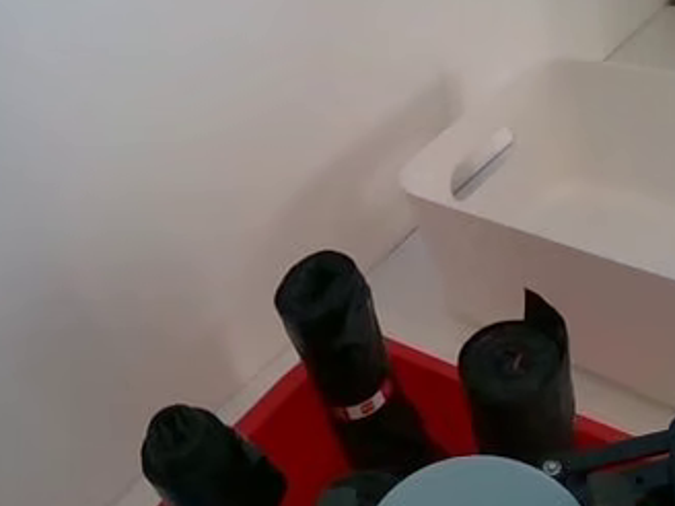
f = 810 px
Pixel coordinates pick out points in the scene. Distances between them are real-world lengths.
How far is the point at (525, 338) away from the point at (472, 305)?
Straight line: 231 millimetres.
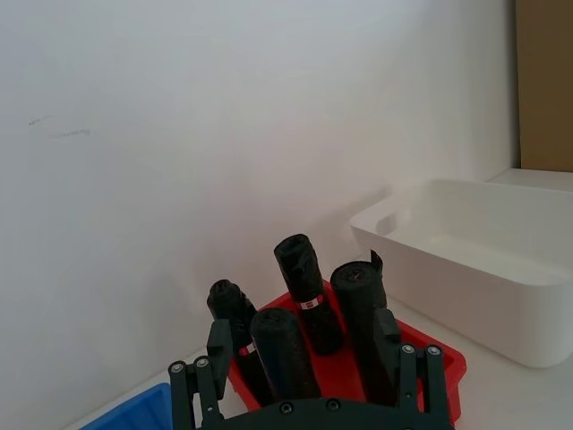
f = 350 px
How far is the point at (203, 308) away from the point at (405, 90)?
Straight line: 518 millimetres.
